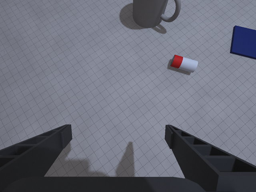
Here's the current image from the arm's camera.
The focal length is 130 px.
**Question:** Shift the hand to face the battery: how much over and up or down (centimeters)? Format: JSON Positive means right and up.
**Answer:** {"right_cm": 13.0, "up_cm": 8.3}

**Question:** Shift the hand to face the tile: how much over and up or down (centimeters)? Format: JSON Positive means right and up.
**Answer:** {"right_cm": 28.4, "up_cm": 13.5}

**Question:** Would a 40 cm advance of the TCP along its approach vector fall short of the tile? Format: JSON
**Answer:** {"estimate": false}

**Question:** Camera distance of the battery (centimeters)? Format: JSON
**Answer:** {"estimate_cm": 26.5}

